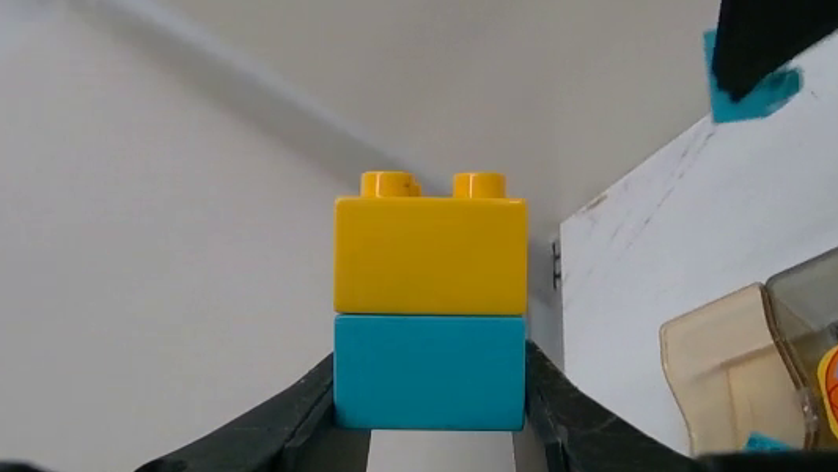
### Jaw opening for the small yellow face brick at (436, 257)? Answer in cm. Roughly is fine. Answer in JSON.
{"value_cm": 2}

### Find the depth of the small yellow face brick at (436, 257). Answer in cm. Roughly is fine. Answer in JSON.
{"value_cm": 11}

